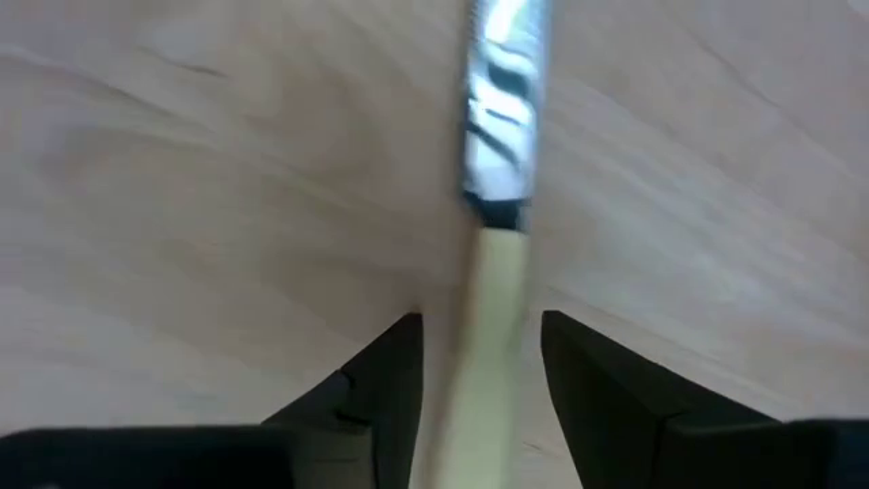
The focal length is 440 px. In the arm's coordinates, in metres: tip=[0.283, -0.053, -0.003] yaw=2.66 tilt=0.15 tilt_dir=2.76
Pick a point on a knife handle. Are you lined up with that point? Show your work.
Knife handle: pixel (492, 326)
Where the gripper would land: (475, 320)
Error right in the picture ~ 0.004 m
Error up in the picture ~ -0.001 m
Picture right, in the arm's axes = (cos(yaw), sin(yaw)) = (cos(2.66), sin(2.66)) = (-0.886, 0.463)
Picture up, in the arm's axes = (-sin(yaw), cos(yaw)) = (-0.463, -0.886)
Move = error right * picture right + error up * picture up = 0.004 * (-0.886, 0.463) + (-0.001) * (-0.463, -0.886) = (-0.003, 0.003) m
Target = tip + move = (0.283, -0.053) + (-0.003, 0.003) = (0.280, -0.050) m
Length of the move = sqrt((-0.003)**2 + 0.003**2) = 0.004 m
Lined up (within 0.02 m)? 0.004 < 0.02, so yes
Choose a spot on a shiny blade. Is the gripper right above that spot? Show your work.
Shiny blade: pixel (503, 88)
Where the gripper would land: (475, 320)
Error right in the picture ~ 0.008 m
Error up in the picture ~ 0.056 m
Picture right, in the arm's axes = (cos(yaw), sin(yaw)) = (cos(2.66), sin(2.66)) = (-0.886, 0.463)
Picture up, in the arm's axes = (-sin(yaw), cos(yaw)) = (-0.463, -0.886)
Move = error right * picture right + error up * picture up = 0.008 * (-0.886, 0.463) + 0.056 * (-0.463, -0.886) = (-0.033, -0.046) m
Target = tip + move = (0.283, -0.053) + (-0.033, -0.046) = (0.250, -0.099) m
Length of the move = sqrt((-0.033)**2 + (-0.046)**2) = 0.057 m
Lined up (within 0.02 m)? 0.057 >= 0.02, so no
